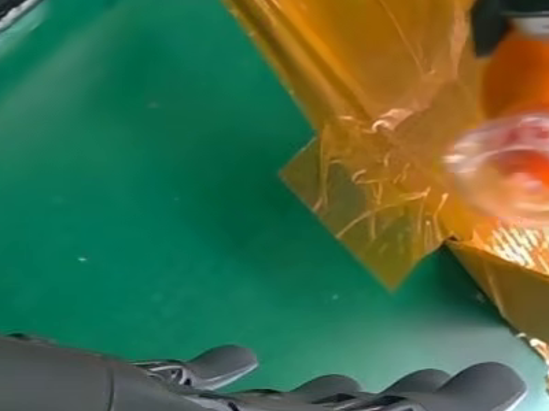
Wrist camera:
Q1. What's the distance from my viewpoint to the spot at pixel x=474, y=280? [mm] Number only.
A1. 396

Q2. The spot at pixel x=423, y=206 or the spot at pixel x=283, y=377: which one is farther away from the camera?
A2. spot at pixel x=423, y=206

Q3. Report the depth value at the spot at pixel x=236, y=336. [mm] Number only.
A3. 297

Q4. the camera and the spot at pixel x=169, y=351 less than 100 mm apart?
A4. No.

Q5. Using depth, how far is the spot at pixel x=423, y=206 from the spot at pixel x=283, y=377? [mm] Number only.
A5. 135

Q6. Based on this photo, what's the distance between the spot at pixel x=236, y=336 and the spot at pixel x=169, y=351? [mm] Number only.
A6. 34

